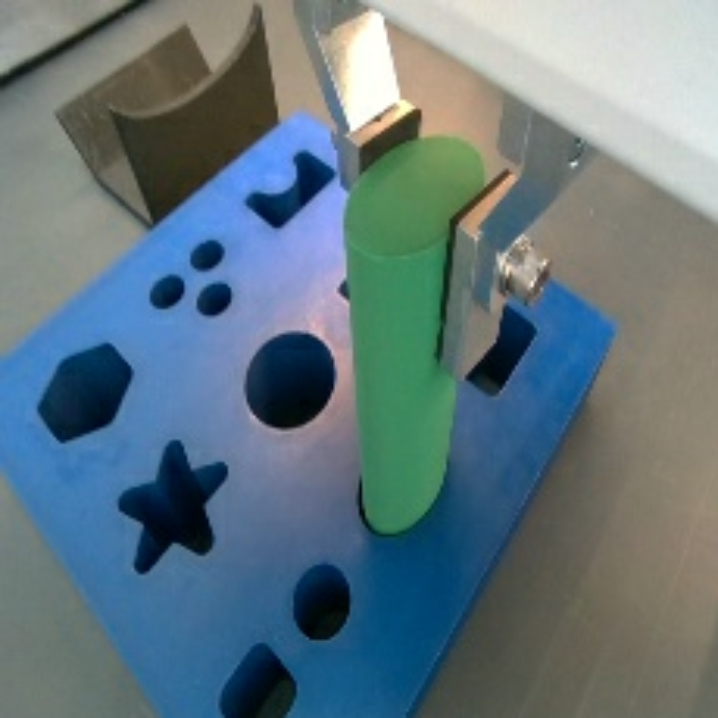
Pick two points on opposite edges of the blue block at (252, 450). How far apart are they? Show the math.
Actual size ≈ 23.0 cm
Opposite edges: (54, 317), (472, 597)
Apparent size = sqrt((472 - 54)^2 + (597 - 317)^2) = 503 px
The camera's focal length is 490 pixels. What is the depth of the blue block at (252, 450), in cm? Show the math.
Depth = focal length * actual size / apparent size = 490 * 23.0 / 503 = 22.4 cm
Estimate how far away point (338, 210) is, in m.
0.281
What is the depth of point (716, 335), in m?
0.303
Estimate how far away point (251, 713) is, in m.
0.203
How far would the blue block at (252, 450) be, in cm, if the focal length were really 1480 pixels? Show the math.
Depth = focal length * actual size / apparent size = 1480 * 23.0 / 503 = 67.7 cm
